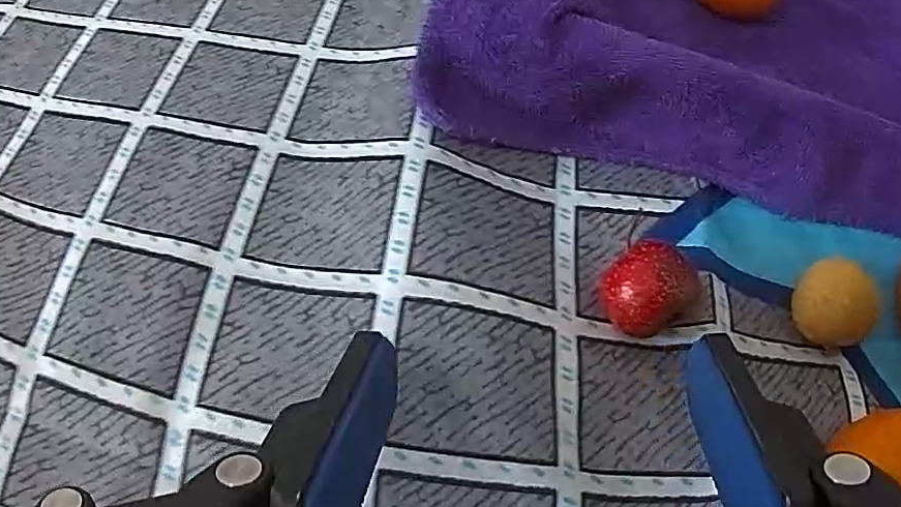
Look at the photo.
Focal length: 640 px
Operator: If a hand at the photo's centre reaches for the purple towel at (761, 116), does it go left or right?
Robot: right
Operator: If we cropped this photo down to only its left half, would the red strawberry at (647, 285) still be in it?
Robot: no
